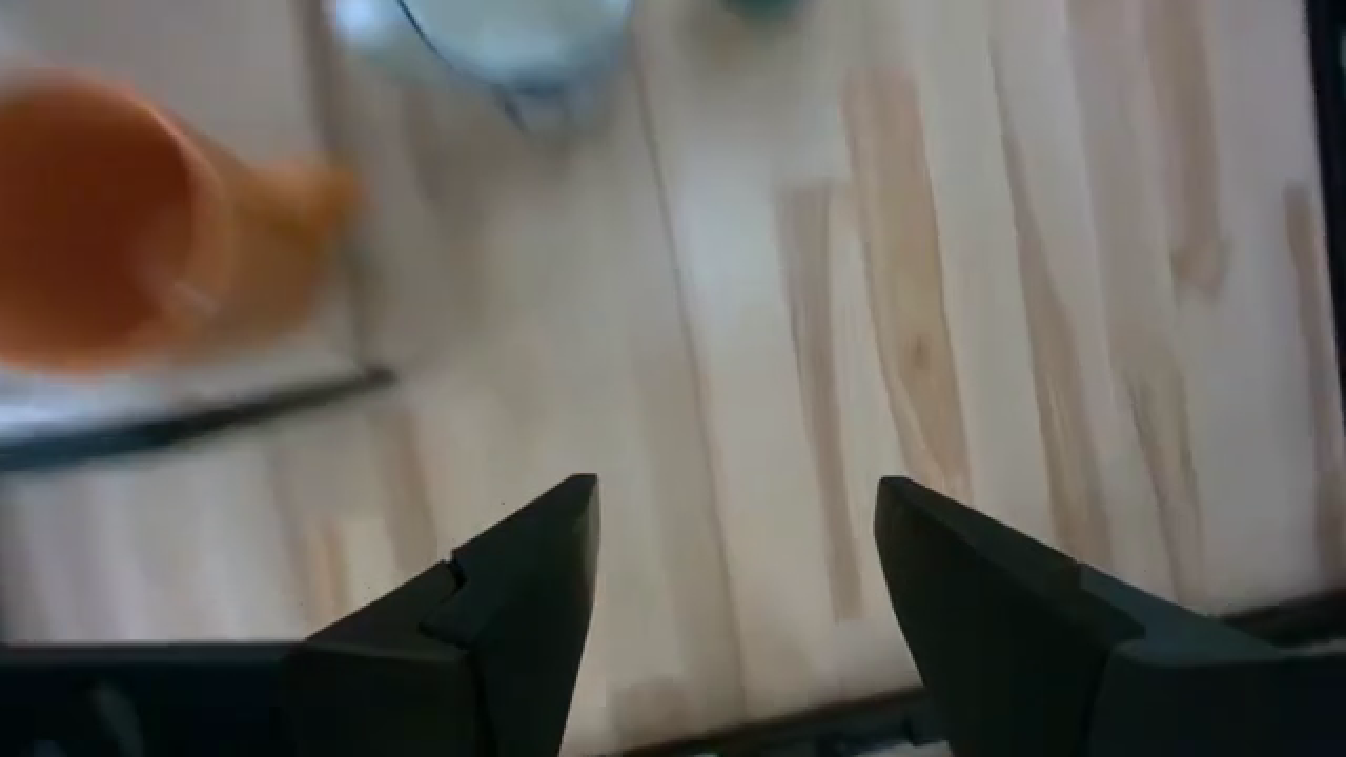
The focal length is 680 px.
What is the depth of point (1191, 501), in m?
0.389
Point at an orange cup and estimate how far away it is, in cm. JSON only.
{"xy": [95, 221], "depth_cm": 24.3}
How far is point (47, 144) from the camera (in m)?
0.209
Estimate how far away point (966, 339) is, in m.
0.369
